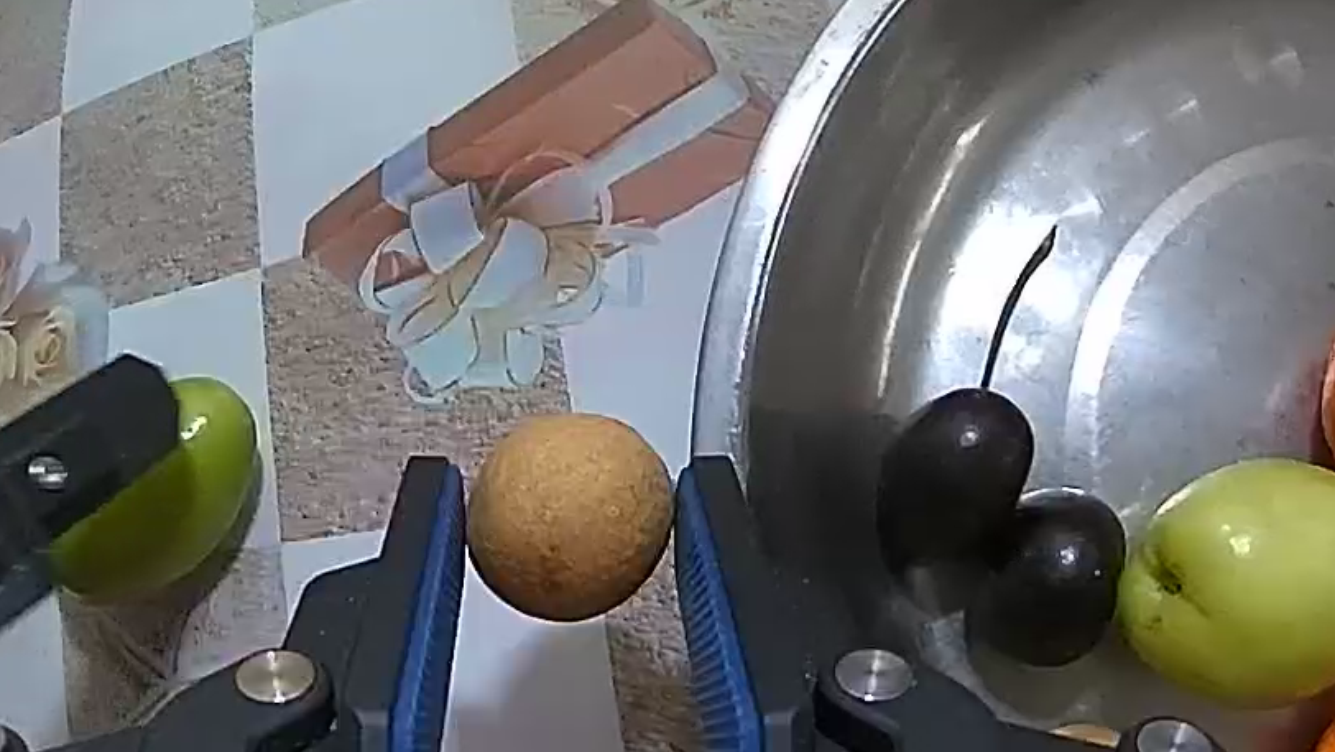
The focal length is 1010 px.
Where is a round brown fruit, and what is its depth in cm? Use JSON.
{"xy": [572, 515], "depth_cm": 11.5}
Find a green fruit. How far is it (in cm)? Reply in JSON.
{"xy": [183, 497], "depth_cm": 17.8}
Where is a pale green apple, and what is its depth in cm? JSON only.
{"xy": [1261, 578], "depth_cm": 10.6}
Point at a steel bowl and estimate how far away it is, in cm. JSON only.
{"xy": [1302, 18], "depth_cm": 15.9}
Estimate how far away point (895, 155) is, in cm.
16.5
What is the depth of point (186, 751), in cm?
6.9
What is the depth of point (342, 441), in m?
0.200
